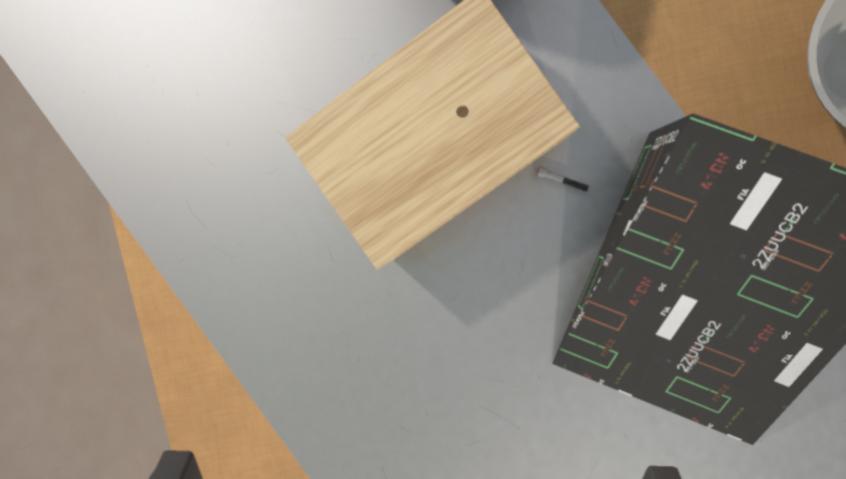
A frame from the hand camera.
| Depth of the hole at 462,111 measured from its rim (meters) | 0.005 metres |
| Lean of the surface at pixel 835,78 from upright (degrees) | 90 deg |
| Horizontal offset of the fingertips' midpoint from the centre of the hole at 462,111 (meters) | 0.099 metres |
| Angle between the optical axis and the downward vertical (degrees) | 7 deg |
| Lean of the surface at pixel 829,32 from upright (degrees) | 37 deg |
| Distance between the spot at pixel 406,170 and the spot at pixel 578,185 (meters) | 0.093 metres |
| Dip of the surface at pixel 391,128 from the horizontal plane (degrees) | 0 deg |
